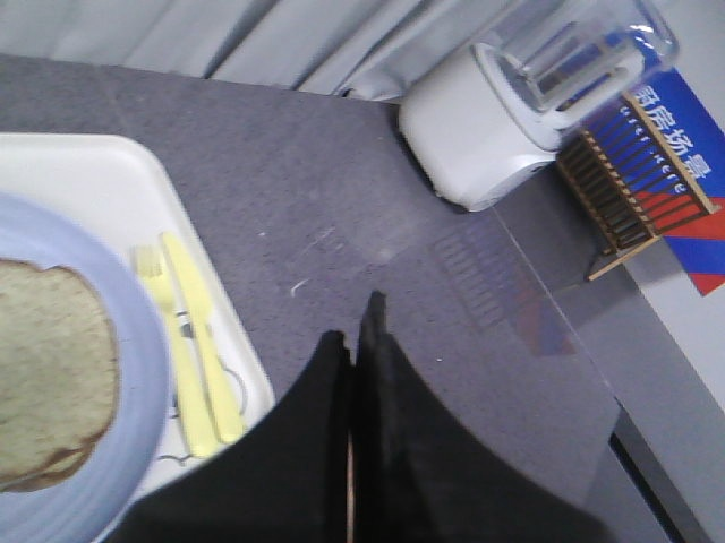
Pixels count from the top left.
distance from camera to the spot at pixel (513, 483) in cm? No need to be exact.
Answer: 7 centimeters.
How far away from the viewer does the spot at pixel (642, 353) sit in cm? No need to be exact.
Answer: It's roughly 116 centimeters from the lens.
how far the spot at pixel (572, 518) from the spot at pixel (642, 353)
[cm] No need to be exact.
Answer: Somewhere around 125 centimeters.
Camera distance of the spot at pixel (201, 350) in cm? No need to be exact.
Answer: Estimated at 41 centimeters.
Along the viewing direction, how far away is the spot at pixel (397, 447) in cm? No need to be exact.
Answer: Close to 8 centimeters.
